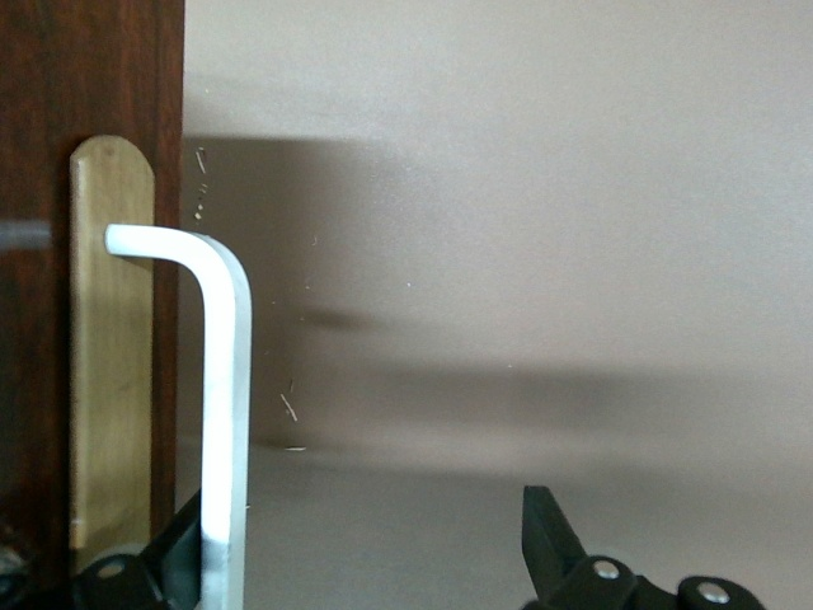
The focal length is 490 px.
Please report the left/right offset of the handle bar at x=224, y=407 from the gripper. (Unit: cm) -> From here, 3.4 centimeters to the left.
